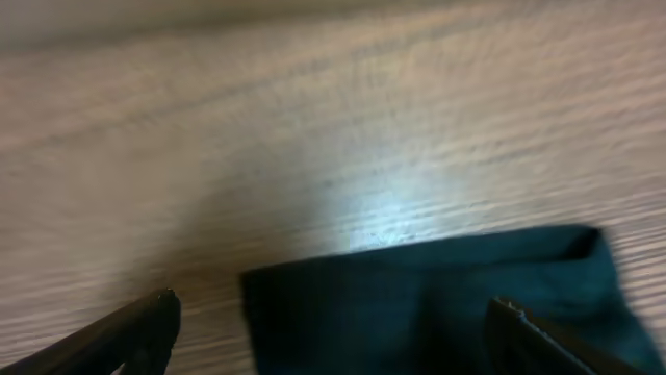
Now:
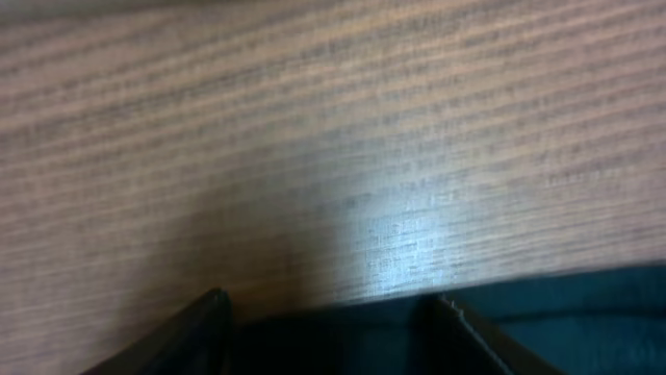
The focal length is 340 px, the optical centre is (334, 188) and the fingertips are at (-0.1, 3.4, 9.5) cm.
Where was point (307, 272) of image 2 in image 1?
[294, 237]
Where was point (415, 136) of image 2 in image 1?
[376, 135]
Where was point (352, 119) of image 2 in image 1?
[328, 121]
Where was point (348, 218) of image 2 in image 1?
[326, 195]
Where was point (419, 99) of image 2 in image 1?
[380, 105]
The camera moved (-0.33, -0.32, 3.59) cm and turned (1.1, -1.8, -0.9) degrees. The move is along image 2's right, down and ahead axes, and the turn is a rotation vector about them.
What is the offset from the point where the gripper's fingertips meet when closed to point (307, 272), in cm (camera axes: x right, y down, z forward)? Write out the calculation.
Match in image 1: (294, 237)
Lens distortion: small
Without the rotation = (294, 237) rotated by (-1.1, 1.8, 0.9) degrees = (304, 243)
Disparity in y = 243 - 272 = -29 px
Pixels from centre = 243 - 188 = 55 px
Depth = (focal length * move down - pixels from centre * move ahead) / disparity = (340 * (-0.32) - 55 * 3.59) / (-29) = (-108.8 - 197.45) / (-29) = -306.25 / (-29) = 10.6 cm
Right of the camera = (x - centre x) * depth / focal length = (307 - 334) * 10.6 / 340 = -0.8 cm
Down from the camera = (y - centre y) * depth / focal length = (272 - 188) * 10.6 / 340 = 2.6 cm
Offset = (right, down, depth) - fingertips = (-0.8, 2.6, 10.6) - (-0.1, 3.4, 9.5) = (-0.7, -0.8, 1.1) cm
Between the fingers? maybe
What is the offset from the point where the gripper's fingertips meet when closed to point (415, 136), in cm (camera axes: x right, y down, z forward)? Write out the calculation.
Match in image 1: (376, 135)
Lens distortion: small
Without the rotation = (376, 135) rotated by (-1.1, 1.8, 0.9) degrees = (388, 142)
Disparity in x = 388 - 415 = -27 px
Pixels from centre = 388 - 334 = 54 px
Depth = (focal length * move right - pixels from centre * move ahead) / disparity = (340 * (-0.33) - 54 * 3.59) / (-27) = (-112.2 - 193.86) / (-27) = -306.06 / (-27) = 11.3 cm
Right of the camera = (x - centre x) * depth / focal length = (415 - 334) * 11.3 / 340 = 2.7 cm
Down from the camera = (y - centre y) * depth / focal length = (136 - 188) * 11.3 / 340 = -1.7 cm
Offset = (right, down, depth) - fingertips = (2.7, -1.7, 11.3) - (-0.1, 3.4, 9.5) = (2.8, -5.1, 1.8) cm
Between the fingers? no
